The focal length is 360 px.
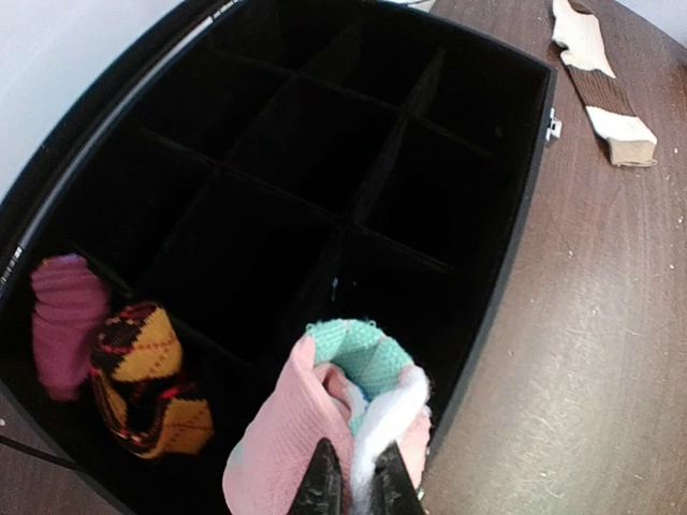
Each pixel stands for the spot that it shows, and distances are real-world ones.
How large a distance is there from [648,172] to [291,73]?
347mm

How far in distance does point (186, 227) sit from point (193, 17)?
16.2 cm

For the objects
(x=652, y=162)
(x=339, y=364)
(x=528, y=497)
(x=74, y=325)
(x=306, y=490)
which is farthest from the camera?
(x=652, y=162)

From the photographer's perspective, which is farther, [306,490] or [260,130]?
[260,130]

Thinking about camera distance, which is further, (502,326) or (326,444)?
(502,326)

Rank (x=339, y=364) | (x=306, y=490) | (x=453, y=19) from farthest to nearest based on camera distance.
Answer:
(x=453, y=19)
(x=339, y=364)
(x=306, y=490)

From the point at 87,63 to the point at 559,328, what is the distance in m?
0.37

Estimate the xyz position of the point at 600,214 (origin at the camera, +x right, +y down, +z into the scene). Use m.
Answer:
(0.208, -0.046, 0.253)

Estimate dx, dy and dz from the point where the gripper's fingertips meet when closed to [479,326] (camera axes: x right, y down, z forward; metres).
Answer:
(0.052, -0.028, 0.052)

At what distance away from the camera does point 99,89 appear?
0.557 ft

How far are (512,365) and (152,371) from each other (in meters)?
0.21

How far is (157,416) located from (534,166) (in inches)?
8.67

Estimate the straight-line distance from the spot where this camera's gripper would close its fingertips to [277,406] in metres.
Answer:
0.03

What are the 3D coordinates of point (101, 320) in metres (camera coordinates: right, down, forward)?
(-0.140, 0.029, 0.167)

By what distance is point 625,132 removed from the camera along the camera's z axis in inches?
11.04

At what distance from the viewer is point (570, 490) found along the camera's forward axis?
186 mm

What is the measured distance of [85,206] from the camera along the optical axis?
177mm

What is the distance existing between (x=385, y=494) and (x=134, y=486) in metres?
0.14

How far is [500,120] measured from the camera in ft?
0.80

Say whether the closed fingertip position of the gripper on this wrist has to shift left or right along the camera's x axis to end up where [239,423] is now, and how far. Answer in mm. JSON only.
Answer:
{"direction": "left", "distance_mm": 56}

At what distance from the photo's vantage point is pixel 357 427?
8.7 cm

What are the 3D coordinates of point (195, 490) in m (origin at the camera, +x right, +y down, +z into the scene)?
(-0.079, 0.113, 0.148)

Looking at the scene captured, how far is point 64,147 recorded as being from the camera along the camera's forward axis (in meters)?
0.16

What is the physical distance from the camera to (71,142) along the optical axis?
164mm

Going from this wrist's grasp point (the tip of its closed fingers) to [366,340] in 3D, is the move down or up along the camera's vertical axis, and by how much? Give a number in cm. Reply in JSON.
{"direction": "up", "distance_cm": 3.0}

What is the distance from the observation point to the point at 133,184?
0.20m
